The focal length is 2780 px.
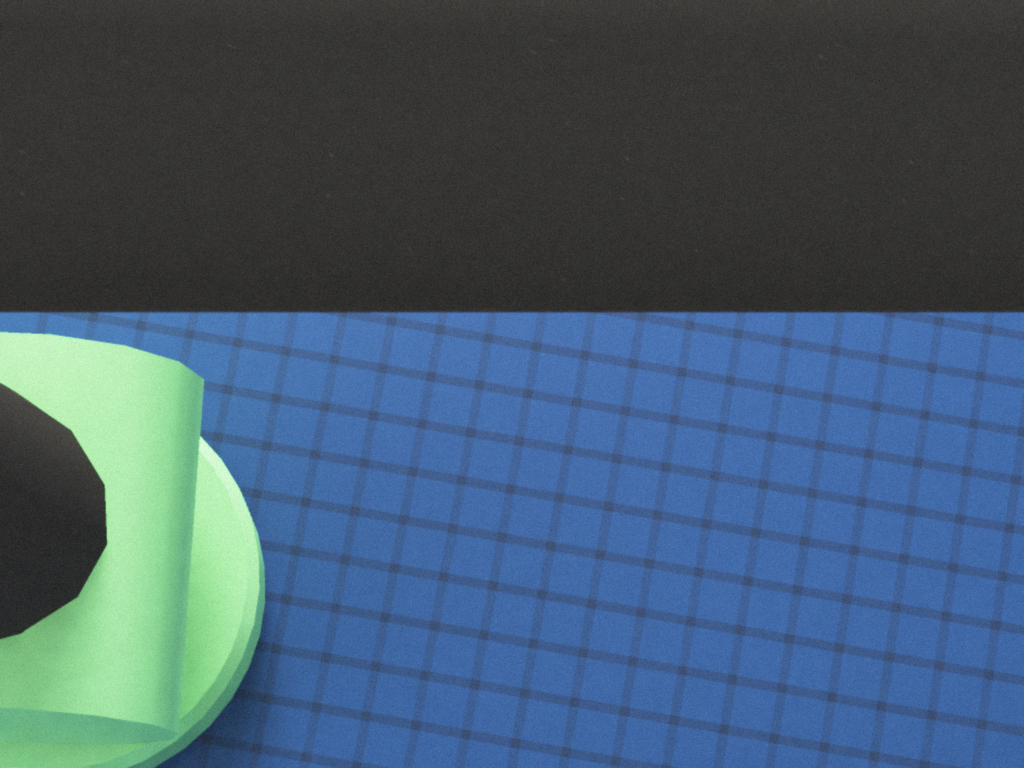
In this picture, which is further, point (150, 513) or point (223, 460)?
point (223, 460)

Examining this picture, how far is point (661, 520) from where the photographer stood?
40.07 inches

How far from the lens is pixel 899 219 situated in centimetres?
50.7

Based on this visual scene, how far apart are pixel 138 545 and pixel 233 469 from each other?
144mm

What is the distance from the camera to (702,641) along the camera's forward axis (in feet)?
3.306

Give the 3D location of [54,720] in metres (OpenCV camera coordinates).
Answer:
(-0.145, 0.106, 0.878)

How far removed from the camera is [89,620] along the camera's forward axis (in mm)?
862

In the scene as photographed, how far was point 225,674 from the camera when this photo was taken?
3.183 feet

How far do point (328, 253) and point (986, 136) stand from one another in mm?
121

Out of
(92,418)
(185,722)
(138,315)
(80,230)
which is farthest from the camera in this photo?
(138,315)

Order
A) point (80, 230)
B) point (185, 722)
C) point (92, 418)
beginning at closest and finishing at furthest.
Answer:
point (80, 230) < point (92, 418) < point (185, 722)

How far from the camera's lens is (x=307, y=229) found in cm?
48.7

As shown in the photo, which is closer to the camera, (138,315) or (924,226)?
(924,226)

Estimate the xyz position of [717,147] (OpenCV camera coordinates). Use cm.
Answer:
(3.6, -4.2, 49.3)

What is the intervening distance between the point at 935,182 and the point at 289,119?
11.8cm

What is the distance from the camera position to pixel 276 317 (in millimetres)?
1034

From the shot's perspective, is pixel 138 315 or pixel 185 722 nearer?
pixel 185 722

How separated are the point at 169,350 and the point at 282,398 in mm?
46

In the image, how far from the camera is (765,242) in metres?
0.505

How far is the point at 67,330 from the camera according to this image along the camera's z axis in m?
1.032

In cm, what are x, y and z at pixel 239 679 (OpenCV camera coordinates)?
(-9.7, 10.6, 99.3)

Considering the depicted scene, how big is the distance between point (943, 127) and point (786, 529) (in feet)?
1.730
